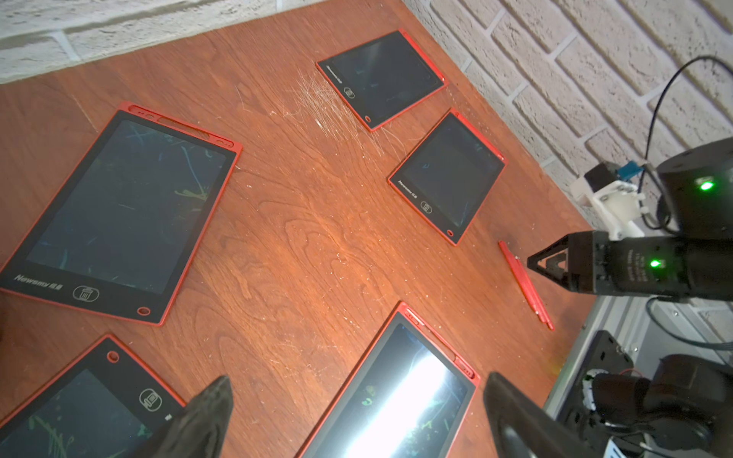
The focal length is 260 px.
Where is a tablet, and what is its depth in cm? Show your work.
Position in the image: (103, 256)
Endpoints: (76, 307), (163, 116)
Span in pixels = sqrt((163 - 76)^2 + (307 - 116)^2) = 210 px
Real span ≈ 22.1 cm
Distance from the camera = focal length * real span / span in pixels = 260 * 22.1 / 210 = 27.4 cm
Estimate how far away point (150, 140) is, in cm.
30.8
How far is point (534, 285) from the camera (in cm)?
41.3
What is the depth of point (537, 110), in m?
0.495
